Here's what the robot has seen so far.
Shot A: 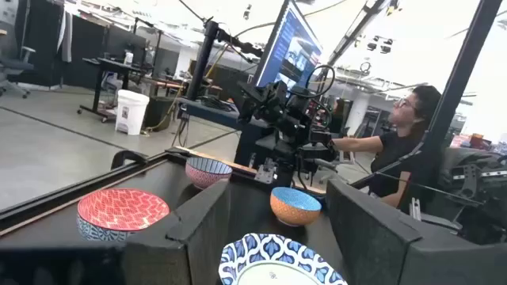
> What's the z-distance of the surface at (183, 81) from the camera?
14.7 feet.
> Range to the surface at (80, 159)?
8.2 feet.
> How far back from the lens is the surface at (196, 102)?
4.1 feet.
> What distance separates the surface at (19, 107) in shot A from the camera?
11.5 feet.
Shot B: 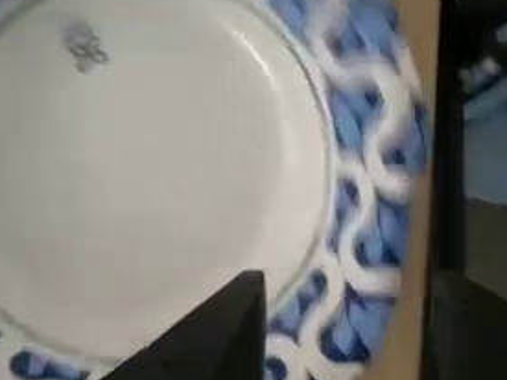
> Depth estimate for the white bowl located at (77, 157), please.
0.7 feet.
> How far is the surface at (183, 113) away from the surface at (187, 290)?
0.2 feet.
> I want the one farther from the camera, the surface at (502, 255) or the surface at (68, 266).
The surface at (502, 255).
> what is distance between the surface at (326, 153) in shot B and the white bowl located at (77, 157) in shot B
0.3 feet.
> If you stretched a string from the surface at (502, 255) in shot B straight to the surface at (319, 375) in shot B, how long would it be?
3.1 feet.
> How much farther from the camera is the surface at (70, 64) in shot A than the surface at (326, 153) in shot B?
14.0 feet.
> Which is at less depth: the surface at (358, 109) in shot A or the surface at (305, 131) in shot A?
The surface at (305, 131) in shot A.
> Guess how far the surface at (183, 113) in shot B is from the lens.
0.7 feet.
